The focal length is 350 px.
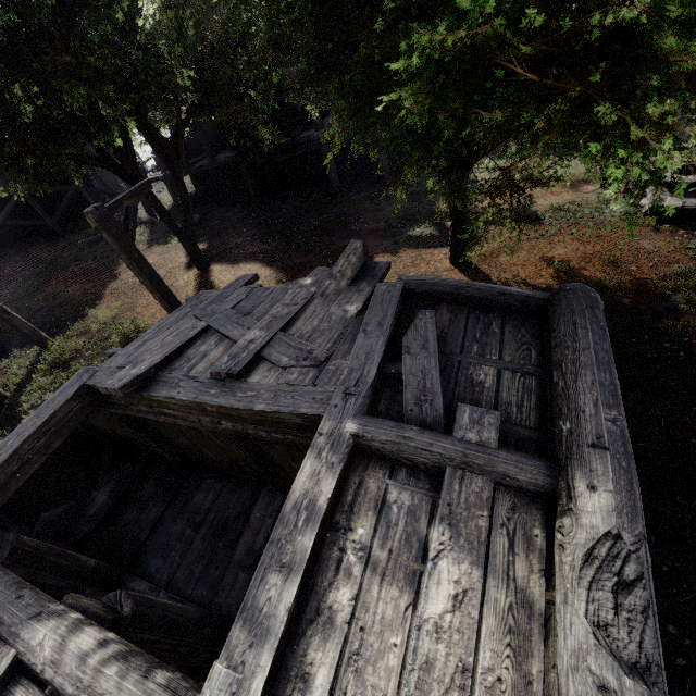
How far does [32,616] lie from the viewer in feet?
9.75

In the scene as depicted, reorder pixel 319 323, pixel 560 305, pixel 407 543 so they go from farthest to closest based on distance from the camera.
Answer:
pixel 319 323
pixel 560 305
pixel 407 543

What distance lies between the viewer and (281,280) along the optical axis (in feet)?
40.9

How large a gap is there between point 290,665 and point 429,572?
1136 mm

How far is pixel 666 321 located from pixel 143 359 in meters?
10.1

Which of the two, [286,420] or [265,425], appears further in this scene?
[265,425]

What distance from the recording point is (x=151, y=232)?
1906cm

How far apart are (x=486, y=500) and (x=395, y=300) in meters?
2.48

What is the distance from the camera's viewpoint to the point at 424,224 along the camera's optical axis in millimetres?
12758

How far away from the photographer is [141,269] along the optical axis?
23.7 ft

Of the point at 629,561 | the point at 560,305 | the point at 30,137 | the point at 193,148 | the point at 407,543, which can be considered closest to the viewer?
the point at 629,561

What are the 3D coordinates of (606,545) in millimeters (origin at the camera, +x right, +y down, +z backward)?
(1702, 1301, -2293)

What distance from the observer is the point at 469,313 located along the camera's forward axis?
437 centimetres

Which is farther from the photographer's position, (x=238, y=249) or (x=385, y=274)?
(x=238, y=249)

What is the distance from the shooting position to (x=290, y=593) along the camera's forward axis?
2541 mm

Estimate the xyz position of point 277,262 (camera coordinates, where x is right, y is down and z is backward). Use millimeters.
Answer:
(-2713, -3302, -13461)

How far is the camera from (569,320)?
358 centimetres

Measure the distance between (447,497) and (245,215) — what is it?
17.7 meters

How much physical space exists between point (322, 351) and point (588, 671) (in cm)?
334

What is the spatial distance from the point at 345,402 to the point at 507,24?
14.3ft

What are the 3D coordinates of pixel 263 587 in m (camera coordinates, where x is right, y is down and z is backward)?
(-0.63, 1.80, -2.62)

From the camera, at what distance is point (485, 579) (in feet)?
8.54
